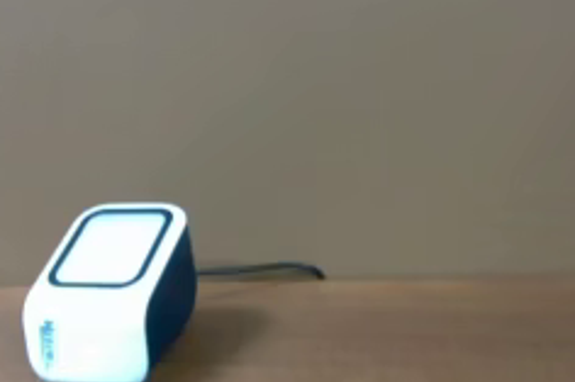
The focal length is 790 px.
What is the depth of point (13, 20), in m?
0.599
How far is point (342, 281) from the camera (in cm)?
64.7
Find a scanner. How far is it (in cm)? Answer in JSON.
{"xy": [113, 298], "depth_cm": 50.6}
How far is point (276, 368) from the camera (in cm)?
52.8
